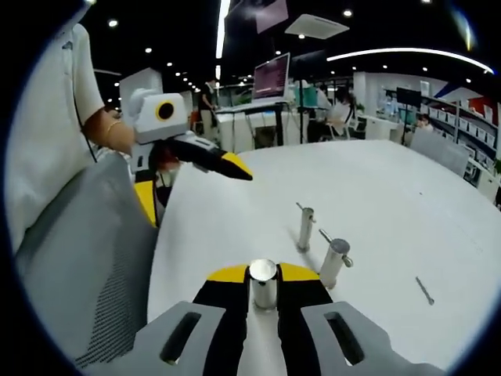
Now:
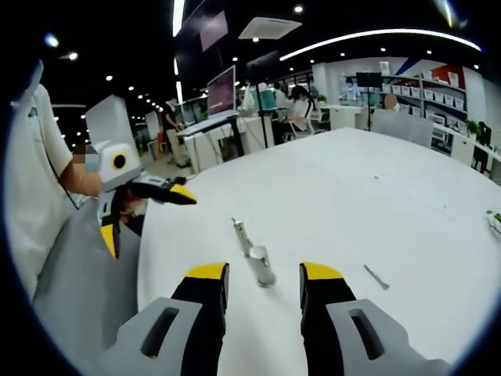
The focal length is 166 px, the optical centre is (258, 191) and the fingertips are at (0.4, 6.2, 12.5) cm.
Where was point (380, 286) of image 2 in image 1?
[426, 300]
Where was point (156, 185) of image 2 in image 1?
[204, 148]
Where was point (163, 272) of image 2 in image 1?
[192, 252]
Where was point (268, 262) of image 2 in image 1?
[348, 259]
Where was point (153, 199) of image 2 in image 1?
[195, 164]
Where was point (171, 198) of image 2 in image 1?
[219, 167]
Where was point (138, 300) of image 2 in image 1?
[152, 281]
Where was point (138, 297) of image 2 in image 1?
[153, 278]
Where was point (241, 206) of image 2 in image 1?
[290, 193]
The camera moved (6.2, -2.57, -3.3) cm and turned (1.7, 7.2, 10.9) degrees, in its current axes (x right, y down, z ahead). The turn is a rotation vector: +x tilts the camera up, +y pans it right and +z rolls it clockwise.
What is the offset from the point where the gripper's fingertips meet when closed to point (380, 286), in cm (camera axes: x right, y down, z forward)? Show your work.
In image 1: (426, 300)
Lens distortion: too large to triangulate
Estimated depth ≈ 14.3 cm
Right of the camera ≈ 15.5 cm
Down from the camera ≈ 12.3 cm
From the fingertips = (right, down, depth) − fingertips = (15.5, 12.3, 14.3) − (0.4, 6.2, 12.5) = (15.1, 6.1, 1.8) cm
Would closing now pinch that exact spot? no
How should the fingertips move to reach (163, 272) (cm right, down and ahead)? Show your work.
In image 1: (192, 252)
Lens distortion: too large to triangulate
Estimated depth ≈ 22.6 cm
Right of the camera ≈ -16.4 cm
Down from the camera ≈ 13.9 cm
From the fingertips = (right, down, depth) − fingertips = (-16.4, 13.9, 22.6) − (0.4, 6.2, 12.5) = (-16.8, 7.7, 10.1) cm
Would closing now pinch that exact spot? no
